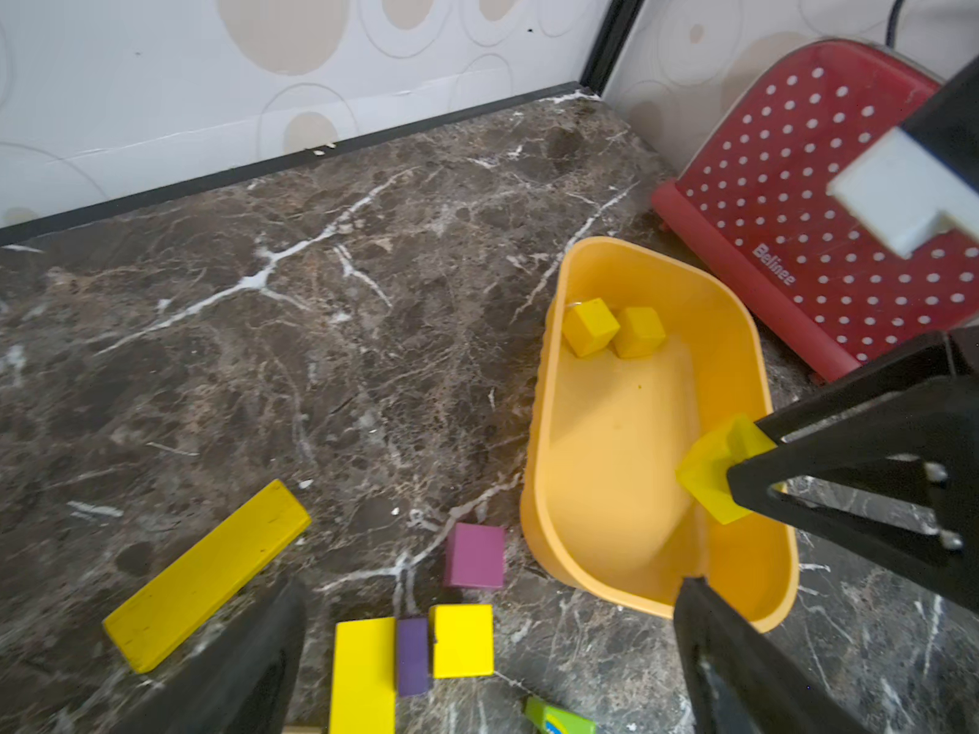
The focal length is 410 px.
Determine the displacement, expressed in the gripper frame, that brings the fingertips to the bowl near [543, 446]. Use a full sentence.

The fingertips will meet the bowl near [543, 446] after a gripper-frame move of 1.2 in right, 2.1 in down and 4.9 in forward.

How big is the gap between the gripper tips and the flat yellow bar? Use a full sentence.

The distance from the fingertips to the flat yellow bar is 7.4 in.

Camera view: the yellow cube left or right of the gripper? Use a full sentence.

To line up with the yellow cube, the gripper must shift left.

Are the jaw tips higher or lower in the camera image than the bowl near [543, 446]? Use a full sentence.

In the camera image, the jaw tips appear lower than the bowl near [543, 446].

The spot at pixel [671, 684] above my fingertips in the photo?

No.

